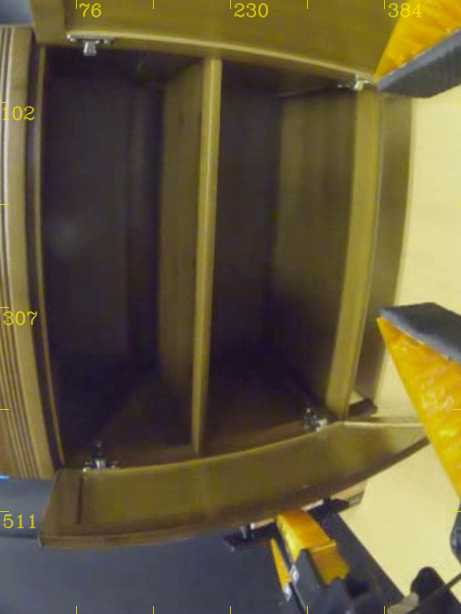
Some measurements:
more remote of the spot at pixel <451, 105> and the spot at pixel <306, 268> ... The spot at pixel <306, 268>.
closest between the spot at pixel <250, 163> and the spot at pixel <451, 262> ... The spot at pixel <451, 262>.
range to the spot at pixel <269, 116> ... 84.7 cm.
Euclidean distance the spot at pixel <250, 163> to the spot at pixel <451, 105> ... 50.0 cm.
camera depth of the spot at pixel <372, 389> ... 76.2 cm.
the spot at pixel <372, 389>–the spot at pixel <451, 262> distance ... 31.1 cm.
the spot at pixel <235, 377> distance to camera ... 87.0 cm.
